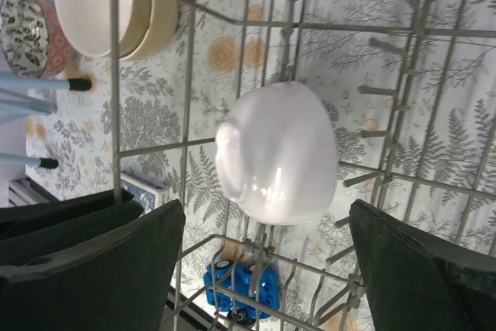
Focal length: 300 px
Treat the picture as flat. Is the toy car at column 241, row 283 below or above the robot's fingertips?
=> below
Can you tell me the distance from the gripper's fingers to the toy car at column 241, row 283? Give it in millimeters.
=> 238 mm
